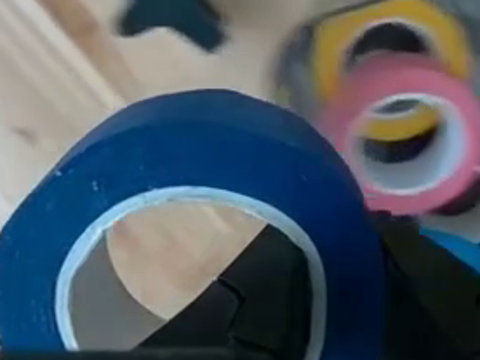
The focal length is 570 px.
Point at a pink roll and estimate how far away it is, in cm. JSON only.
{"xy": [413, 186], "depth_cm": 22.6}
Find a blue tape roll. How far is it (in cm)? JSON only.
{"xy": [204, 145], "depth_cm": 7.8}
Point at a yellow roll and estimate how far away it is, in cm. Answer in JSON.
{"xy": [409, 11], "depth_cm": 21.9}
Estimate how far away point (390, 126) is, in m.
0.23
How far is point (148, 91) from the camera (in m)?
0.27
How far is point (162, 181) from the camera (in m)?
0.08
